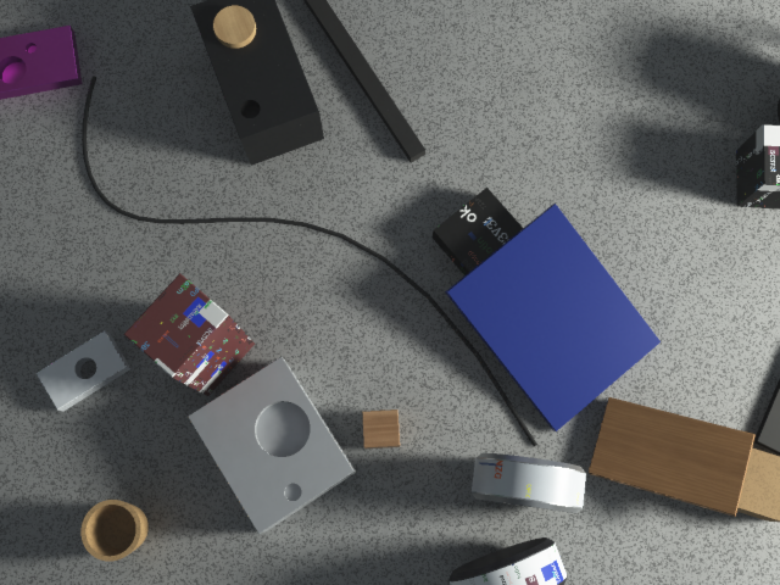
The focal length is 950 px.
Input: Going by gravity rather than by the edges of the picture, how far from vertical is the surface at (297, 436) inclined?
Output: 90°
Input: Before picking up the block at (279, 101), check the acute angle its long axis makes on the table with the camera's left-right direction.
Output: 69°
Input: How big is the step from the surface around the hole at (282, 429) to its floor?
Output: 1.0cm
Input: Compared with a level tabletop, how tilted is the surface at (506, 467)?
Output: 32°
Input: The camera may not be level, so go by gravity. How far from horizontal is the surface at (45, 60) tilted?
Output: 0°
